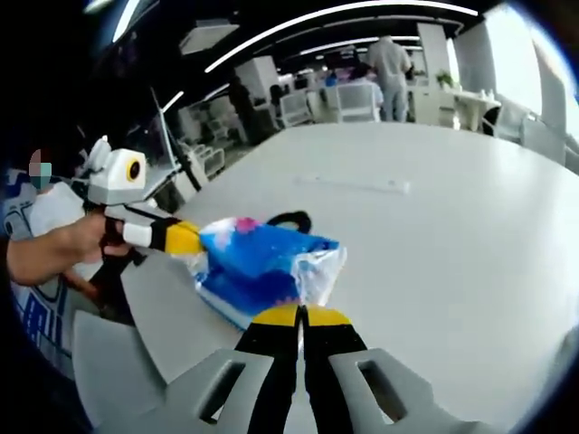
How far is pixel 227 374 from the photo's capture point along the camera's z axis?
0.148 feet

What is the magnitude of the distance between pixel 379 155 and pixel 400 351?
529 mm

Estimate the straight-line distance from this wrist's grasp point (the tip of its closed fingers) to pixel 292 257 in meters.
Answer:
0.038

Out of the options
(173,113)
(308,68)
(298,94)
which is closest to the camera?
(298,94)

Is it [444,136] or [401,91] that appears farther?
[401,91]

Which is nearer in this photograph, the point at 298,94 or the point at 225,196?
the point at 225,196

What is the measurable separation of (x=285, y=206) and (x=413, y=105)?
2.826 metres

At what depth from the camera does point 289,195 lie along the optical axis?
0.489 m

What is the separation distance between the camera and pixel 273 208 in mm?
464

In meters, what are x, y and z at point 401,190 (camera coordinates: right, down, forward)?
(0.230, -0.068, 0.385)

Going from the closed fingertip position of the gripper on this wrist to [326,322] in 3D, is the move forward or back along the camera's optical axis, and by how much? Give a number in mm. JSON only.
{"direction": "back", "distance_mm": 46}

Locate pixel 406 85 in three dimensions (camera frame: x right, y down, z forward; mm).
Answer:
(1508, -1891, 1863)

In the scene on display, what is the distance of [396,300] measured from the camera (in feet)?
0.722

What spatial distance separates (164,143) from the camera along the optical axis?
1.826 ft

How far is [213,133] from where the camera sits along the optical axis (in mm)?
4113

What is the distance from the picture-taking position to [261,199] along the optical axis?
515 mm

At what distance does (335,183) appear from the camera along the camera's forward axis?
0.474m

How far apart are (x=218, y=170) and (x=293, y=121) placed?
1.365 meters

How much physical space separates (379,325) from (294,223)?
10.21 inches

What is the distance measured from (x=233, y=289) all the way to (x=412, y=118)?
3100 mm

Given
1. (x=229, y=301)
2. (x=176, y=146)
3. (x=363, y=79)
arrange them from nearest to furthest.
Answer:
(x=229, y=301) < (x=176, y=146) < (x=363, y=79)

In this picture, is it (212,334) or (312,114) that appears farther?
(312,114)

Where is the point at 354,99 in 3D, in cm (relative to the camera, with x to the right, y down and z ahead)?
(60.8, -132.6, 174.4)

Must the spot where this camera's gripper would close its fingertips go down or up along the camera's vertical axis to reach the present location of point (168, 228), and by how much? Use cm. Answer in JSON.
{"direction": "up", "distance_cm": 4.7}

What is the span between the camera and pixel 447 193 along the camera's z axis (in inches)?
13.14

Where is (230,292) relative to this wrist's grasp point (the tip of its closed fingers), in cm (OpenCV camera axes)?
(-7.2, 0.8, 2.5)

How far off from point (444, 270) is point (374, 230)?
0.485 ft
